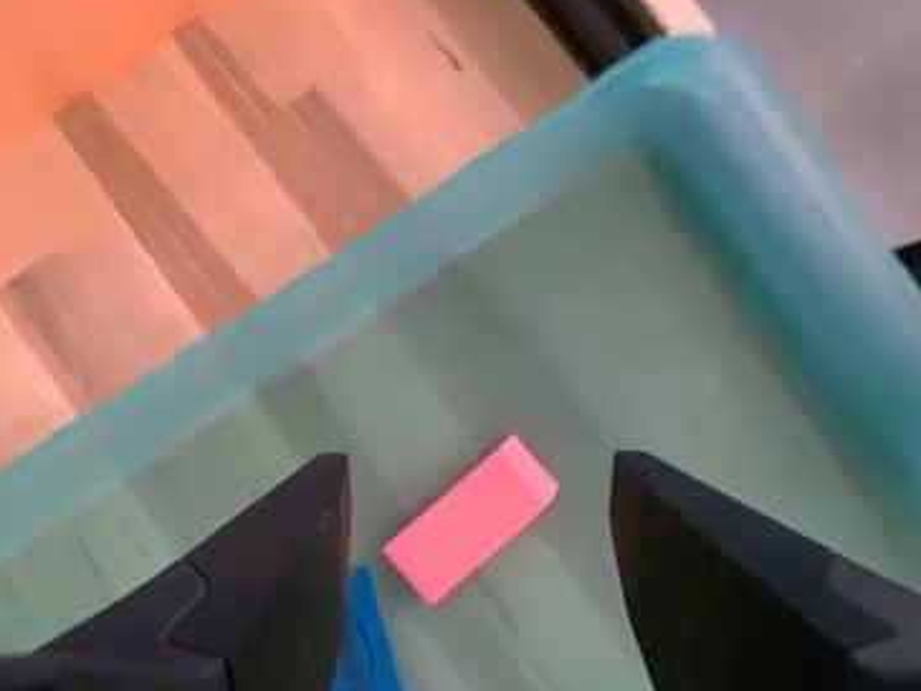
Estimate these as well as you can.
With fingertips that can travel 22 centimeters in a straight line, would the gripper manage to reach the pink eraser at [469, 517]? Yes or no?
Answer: yes
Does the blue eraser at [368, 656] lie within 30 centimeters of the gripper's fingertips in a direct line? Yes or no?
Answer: yes
